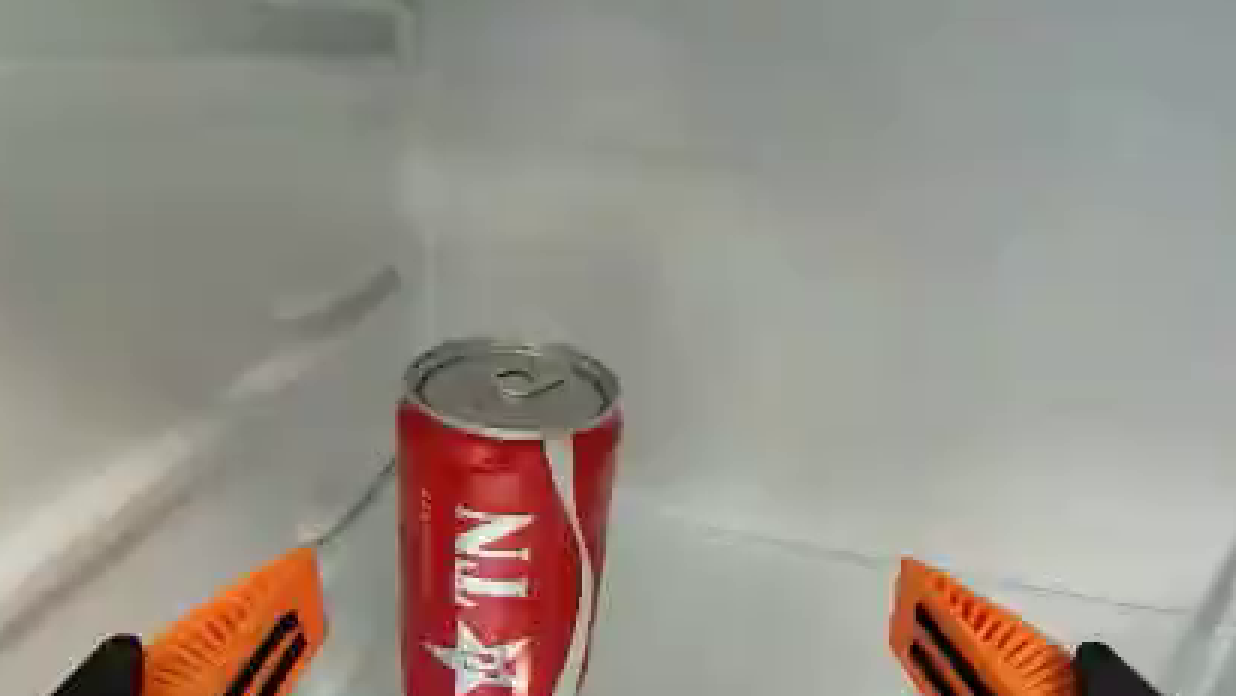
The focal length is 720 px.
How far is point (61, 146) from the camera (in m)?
0.133
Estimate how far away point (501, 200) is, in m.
0.290
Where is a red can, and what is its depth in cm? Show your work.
Location: (507, 540)
Edges: (399, 540), (604, 540)
Size in the image = 604 − 399 = 205 px
Real size ≈ 5.2 cm
Distance = focal length × real size ÷ size in the image = 720 × 5.2 ÷ 205 = 18.3 cm
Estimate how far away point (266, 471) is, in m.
0.222
